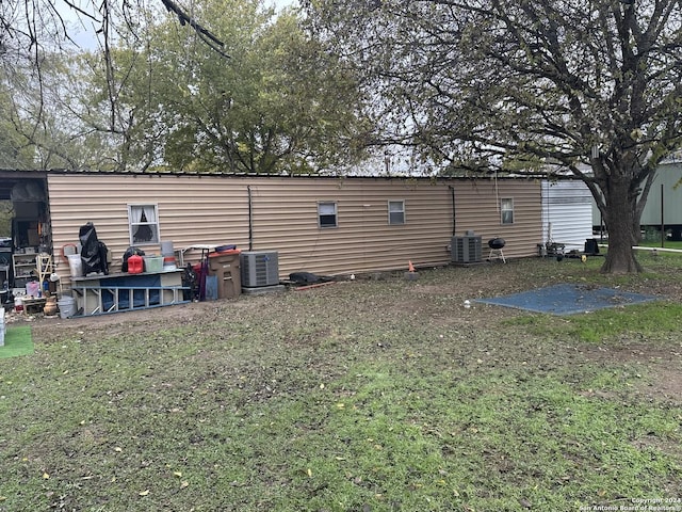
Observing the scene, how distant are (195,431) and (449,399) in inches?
73.9

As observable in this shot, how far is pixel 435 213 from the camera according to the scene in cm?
1348

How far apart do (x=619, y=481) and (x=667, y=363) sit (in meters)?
2.55

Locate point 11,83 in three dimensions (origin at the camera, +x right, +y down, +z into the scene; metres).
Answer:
(-2.04, -1.06, 2.95)

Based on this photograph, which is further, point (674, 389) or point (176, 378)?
point (176, 378)

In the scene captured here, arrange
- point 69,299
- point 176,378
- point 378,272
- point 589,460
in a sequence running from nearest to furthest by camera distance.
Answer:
point 589,460, point 176,378, point 69,299, point 378,272

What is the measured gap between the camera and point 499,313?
7008 mm

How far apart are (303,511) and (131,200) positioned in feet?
26.6

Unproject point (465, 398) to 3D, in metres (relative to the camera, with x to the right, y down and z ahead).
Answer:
(0.96, 1.10, 3.70)

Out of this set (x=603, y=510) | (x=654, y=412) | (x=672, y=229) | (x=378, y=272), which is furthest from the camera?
(x=672, y=229)

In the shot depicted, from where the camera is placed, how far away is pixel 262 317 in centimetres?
737

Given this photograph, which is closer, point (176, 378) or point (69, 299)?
point (176, 378)

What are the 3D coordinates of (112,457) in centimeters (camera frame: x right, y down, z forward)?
(-140, 123, 293)

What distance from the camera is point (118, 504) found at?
2.42m

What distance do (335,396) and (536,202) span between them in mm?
13601

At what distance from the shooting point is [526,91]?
8.46 metres

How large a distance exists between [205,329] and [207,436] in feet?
11.8

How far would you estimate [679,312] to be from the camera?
6.64 meters

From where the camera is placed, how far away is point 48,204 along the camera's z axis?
8.35 m

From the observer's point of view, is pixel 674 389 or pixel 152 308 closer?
pixel 674 389

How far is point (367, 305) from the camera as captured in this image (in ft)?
26.4

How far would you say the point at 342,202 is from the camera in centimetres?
1194

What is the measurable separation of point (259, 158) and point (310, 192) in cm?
861
